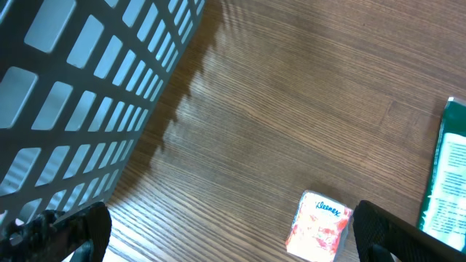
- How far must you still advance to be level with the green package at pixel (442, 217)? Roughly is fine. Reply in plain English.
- Projected onto the approach axis, the distance from the fingertips to the green package at pixel (442, 217) comes to 13 centimeters.
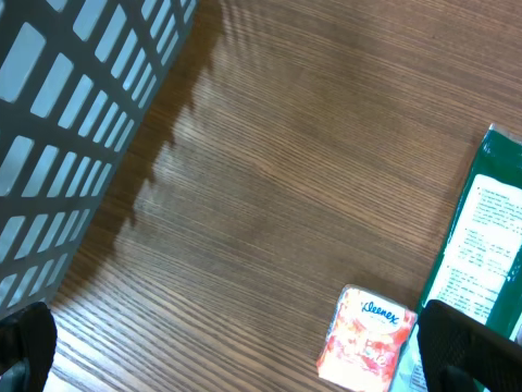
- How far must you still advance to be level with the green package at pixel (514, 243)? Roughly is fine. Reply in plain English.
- Projected onto the approach axis, the distance from the fingertips to the green package at pixel (514, 243) comes to 16 centimeters.
